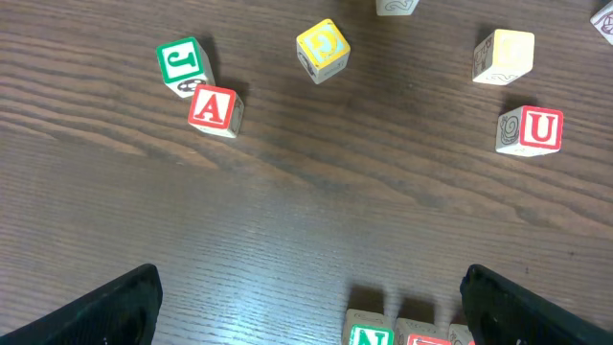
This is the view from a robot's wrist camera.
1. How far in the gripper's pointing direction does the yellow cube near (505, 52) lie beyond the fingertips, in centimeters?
Approximately 17.2 cm.
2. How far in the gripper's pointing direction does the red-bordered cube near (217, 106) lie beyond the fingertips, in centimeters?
Approximately 15.0 cm.
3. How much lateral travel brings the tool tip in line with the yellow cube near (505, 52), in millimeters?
Right: 144 mm.
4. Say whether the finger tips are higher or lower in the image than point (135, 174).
Lower.
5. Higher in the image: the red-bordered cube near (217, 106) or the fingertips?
The red-bordered cube near (217, 106).
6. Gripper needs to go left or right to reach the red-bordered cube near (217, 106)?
Left.
